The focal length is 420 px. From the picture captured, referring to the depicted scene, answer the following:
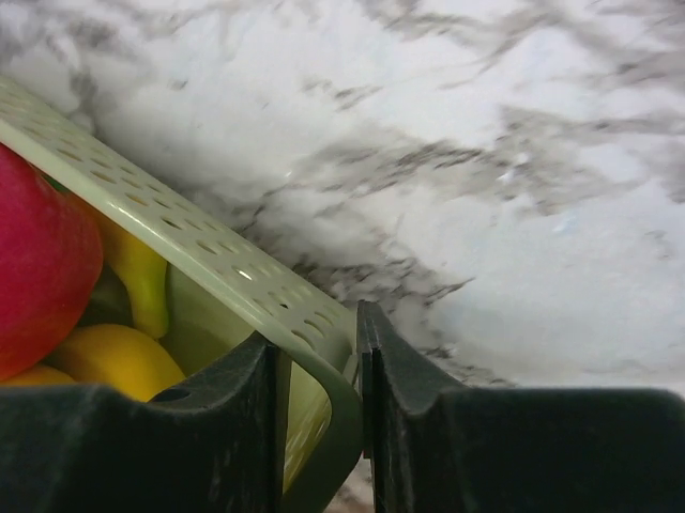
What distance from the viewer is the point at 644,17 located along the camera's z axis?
0.499ft

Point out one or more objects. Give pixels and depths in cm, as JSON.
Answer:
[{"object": "red ball", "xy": [39, 257], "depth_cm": 11.6}]

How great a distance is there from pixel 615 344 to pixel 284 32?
19.2 cm

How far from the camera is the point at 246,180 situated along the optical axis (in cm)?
19.8

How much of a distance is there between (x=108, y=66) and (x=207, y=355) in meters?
0.155

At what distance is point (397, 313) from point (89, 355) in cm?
11.9

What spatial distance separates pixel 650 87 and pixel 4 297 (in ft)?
0.723

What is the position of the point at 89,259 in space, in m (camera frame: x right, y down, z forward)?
(-0.081, 0.000, 0.132)

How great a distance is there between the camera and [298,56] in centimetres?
18.7

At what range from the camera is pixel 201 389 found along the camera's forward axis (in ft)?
0.247

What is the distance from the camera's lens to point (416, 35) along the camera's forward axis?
0.173 metres

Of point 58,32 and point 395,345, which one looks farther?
point 58,32

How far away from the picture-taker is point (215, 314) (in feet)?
0.634

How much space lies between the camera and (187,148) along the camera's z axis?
0.672ft

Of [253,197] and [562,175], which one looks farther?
[253,197]

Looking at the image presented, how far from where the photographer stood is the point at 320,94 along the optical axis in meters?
0.186

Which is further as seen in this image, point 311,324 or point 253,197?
point 253,197

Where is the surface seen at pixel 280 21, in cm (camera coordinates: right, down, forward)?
(-2.9, -10.6, 18.7)
